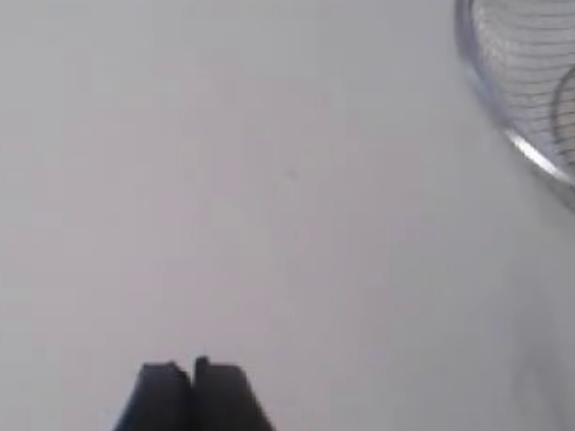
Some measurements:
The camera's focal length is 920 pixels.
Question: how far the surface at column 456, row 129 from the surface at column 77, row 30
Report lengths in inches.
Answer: 7.4

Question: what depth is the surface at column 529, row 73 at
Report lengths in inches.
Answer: 17.0

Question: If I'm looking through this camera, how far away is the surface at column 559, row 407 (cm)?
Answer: 34.6

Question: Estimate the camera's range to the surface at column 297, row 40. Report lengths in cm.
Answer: 45.3

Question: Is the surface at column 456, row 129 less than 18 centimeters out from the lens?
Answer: No.

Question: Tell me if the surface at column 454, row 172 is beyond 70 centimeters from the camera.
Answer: No.

